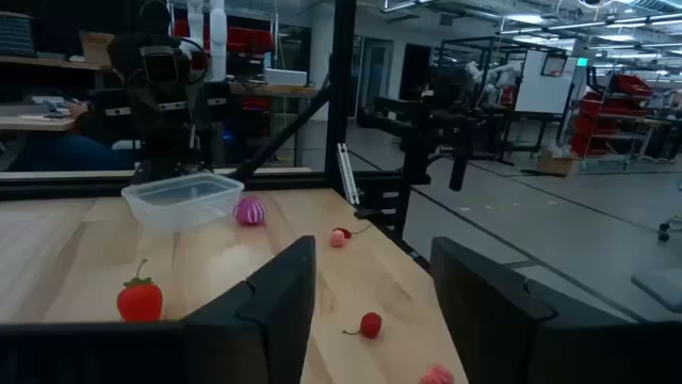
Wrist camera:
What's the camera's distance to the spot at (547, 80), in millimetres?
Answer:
I'd say 4277 mm.
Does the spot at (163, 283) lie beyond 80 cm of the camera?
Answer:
No.
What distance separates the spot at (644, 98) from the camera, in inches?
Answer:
It's roughly 165 in from the lens.
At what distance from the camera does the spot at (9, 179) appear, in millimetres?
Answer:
That's 640 mm.
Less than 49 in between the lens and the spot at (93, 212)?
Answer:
Yes.
